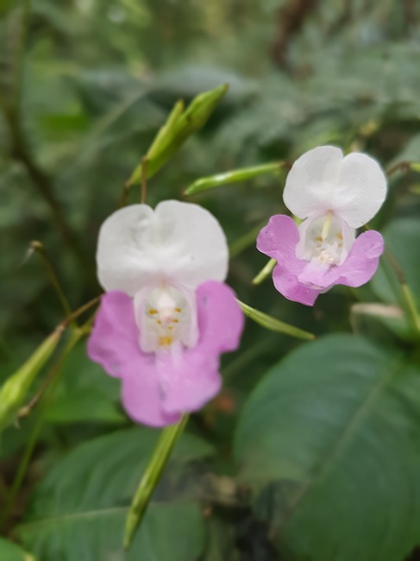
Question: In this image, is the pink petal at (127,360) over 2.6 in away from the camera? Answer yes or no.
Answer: yes

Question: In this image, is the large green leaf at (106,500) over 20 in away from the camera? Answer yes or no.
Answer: no

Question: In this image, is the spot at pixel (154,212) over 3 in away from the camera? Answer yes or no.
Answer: yes

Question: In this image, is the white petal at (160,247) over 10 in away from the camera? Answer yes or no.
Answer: no

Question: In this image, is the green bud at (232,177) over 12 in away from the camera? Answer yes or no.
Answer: no

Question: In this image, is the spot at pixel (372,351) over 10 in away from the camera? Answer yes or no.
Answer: no

